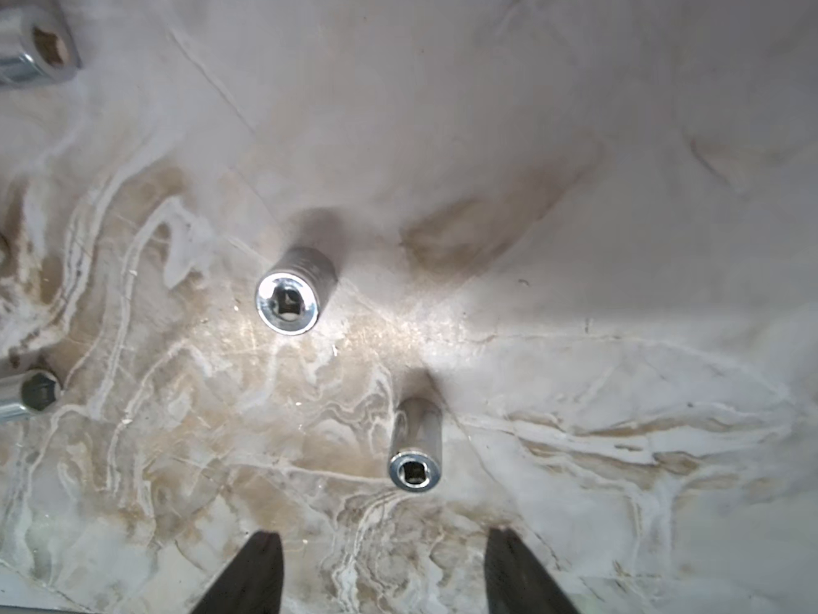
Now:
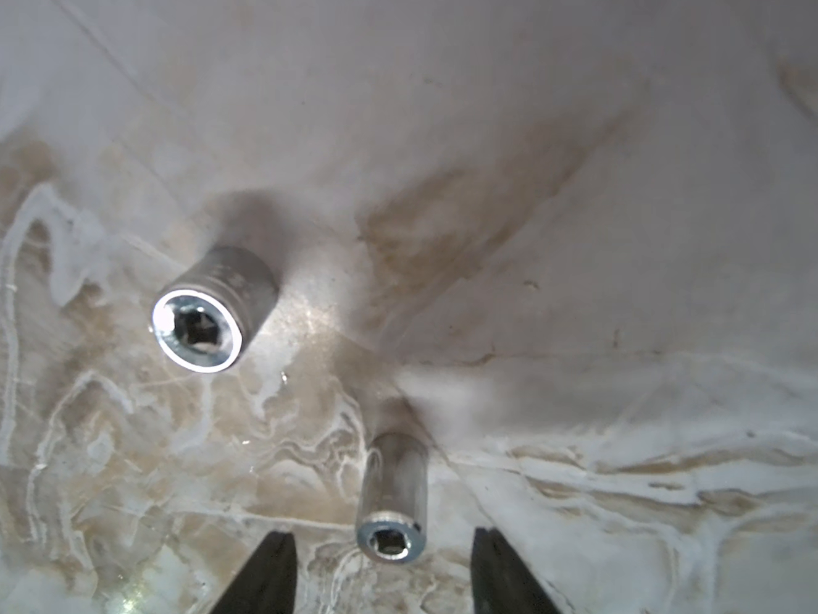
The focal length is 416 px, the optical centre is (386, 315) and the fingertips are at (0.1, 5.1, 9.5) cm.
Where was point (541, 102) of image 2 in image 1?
[532, 155]
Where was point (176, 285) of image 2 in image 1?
[275, 269]
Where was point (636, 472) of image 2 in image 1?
[605, 435]
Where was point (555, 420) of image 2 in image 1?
[542, 390]
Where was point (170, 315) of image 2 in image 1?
[272, 290]
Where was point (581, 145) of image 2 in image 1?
[559, 185]
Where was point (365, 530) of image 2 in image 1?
[395, 463]
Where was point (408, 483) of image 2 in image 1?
[428, 437]
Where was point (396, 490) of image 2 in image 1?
[418, 442]
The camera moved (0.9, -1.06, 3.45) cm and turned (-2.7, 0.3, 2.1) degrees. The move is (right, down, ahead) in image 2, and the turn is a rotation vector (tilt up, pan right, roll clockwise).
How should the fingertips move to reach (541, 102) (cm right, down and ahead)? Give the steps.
Match in image 1: (532, 155)
Lens distortion: small
Corrected for the turn = (532, 155) rotated by (2.7, -0.3, -2.1) degrees = (526, 127)
Shift in y = 127 − 102 = 25 px
Pixels from centre = 127 − 315 = -188 px
Depth = (focal length × move down − pixels from centre × move ahead) ÷ shift = (416 × (-1.06) − (-188) × 3.45) ÷ 25 = (-440.96 − (-648.6)) ÷ 25 = 207.64 ÷ 25 = 8.3 cm
Right of the camera ≈ 3.1 cm
Down from the camera ≈ -4.0 cm
Offset = (right, down, depth) − fingertips = (3.1, -4.0, 8.3) − (0.1, 5.1, 9.5) = (3.0, -9.1, -1.2) cm
Would closing now pinch that exact spot? no
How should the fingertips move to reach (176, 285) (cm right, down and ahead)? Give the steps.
Match in image 1: (275, 269)
Lens distortion: small
Corrected for the turn = (275, 269) rotated by (2.7, -0.3, -2.1) degrees = (270, 253)
Shift in x = 270 − 176 = 94 px
Pixels from centre = 270 − 386 = -116 px
Depth = (focal length × move right − pixels from centre × move ahead) ÷ shift = (416 × 0.9 − (-116) × 3.45) ÷ 94 = (374.4 − (-400.2)) ÷ 94 = 774.6 ÷ 94 = 8.2 cm
Right of the camera = (x − centre x) × depth ÷ focal length = (176 − 386) × 8.2 ÷ 416 = -4.1 cm
Down from the camera = (y − centre y) × depth ÷ focal length = (285 − 315) × 8.2 ÷ 416 = -0.6 cm
Offset = (right, down, depth) − fingertips = (-4.1, -0.6, 8.2) − (0.1, 5.1, 9.5) = (-4.2, -5.7, -1.3) cm
Would closing now pinch that exact spot? no
